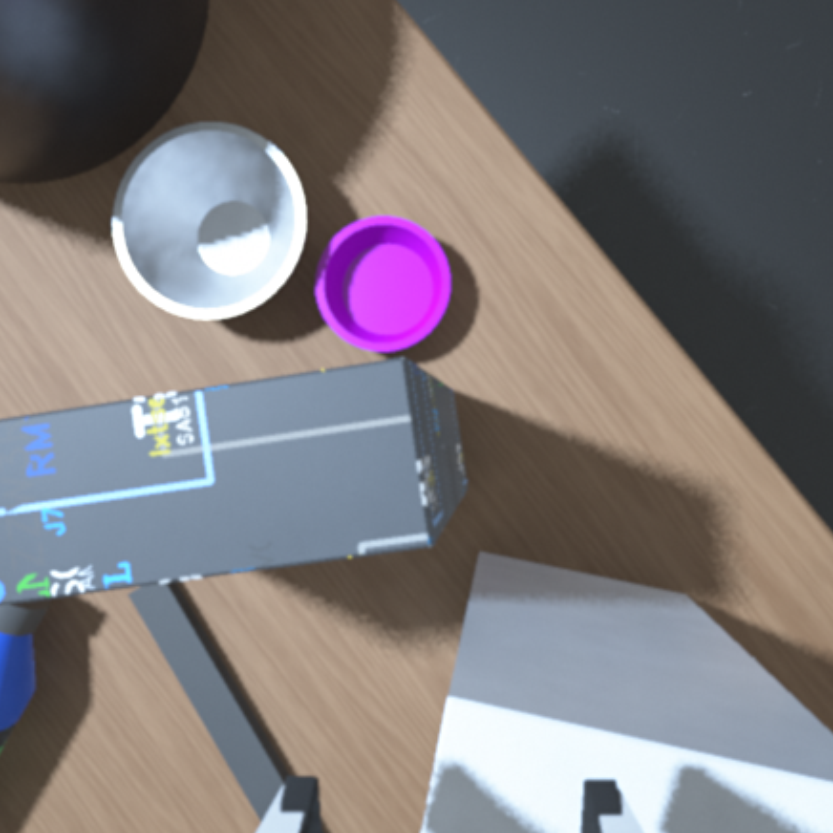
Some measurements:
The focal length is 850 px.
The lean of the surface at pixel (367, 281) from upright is 90°.
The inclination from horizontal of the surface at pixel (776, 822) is 0°.
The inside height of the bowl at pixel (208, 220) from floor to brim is 3 cm.
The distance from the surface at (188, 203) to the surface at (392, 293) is 10 cm.
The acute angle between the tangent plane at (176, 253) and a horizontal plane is 49°.
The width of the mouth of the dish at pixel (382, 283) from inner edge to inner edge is 5 cm.
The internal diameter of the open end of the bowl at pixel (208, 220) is 8 cm.
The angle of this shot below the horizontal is 84°.
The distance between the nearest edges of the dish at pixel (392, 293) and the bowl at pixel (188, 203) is 1 cm.
